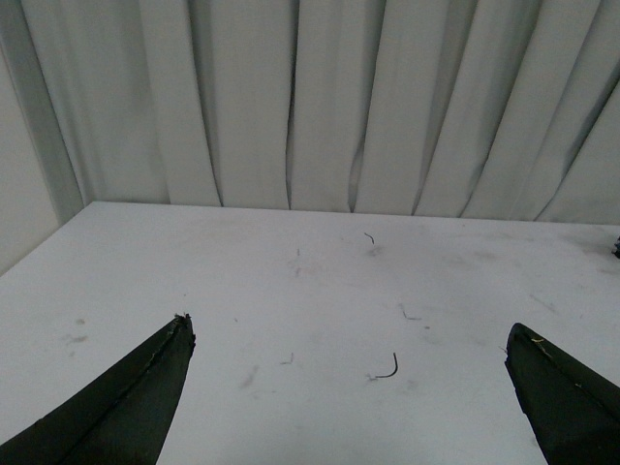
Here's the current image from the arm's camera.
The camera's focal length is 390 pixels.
camera to the white table located at column 310, row 290 distance pls
(Unit: centimetres)
Roughly 51.7 cm
Depth-wise, which is further back, the spot at column 101, row 67 or the spot at column 419, row 440?
The spot at column 101, row 67
Need the closer of the spot at column 74, row 400 and the spot at column 156, row 15 to the camera.
The spot at column 74, row 400
Estimate how far from the lens the spot at column 262, row 82 is. (Unit: centimetres)
Roughly 56.1 cm
Please tell me the depth of the spot at column 444, row 307 as seen from the camera. (Unit: centimetres)
Roughly 49.7 cm
camera to the spot at column 411, row 423 distance pls
(Unit: centimetres)
Roughly 35.4 cm
How long would a straight line from the spot at column 411, row 423 to the white table located at column 310, row 290 be? (Unit: centimetres)
Roughly 21.3 cm
